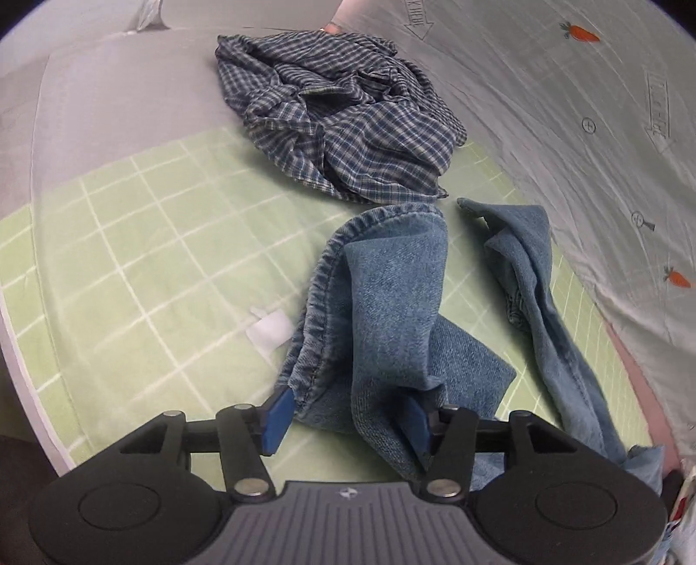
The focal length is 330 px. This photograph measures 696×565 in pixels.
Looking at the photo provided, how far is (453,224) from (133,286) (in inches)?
13.08

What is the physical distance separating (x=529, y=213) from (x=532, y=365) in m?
0.17

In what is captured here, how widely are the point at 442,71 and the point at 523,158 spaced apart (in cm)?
25.0

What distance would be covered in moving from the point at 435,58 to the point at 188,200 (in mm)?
620

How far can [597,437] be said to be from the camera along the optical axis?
31.8 cm

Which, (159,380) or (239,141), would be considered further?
(239,141)

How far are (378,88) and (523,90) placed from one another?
13.84 inches

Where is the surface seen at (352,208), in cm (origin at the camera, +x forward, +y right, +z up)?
(29.0, 0.3, 9.7)

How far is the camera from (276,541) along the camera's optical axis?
0.04 metres

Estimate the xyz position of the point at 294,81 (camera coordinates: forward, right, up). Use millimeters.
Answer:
(309, -65, 276)

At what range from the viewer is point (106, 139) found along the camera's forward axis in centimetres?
19.7

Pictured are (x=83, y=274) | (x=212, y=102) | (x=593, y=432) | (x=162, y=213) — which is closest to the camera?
(x=83, y=274)

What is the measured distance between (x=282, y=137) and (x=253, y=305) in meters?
0.15

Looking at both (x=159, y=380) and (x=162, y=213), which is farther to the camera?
(x=162, y=213)

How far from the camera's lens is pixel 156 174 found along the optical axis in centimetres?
21.0

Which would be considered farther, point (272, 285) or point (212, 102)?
point (212, 102)

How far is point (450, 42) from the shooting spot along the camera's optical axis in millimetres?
472

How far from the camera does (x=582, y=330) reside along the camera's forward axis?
1.448ft

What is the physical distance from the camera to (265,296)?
0.21 m

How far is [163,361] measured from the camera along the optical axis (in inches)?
6.46

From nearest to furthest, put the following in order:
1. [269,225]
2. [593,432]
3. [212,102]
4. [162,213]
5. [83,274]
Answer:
[83,274] → [162,213] → [269,225] → [212,102] → [593,432]

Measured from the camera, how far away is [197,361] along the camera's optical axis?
174 mm

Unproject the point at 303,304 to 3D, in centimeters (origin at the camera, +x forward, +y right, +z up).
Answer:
(22.4, -3.2, 0.6)
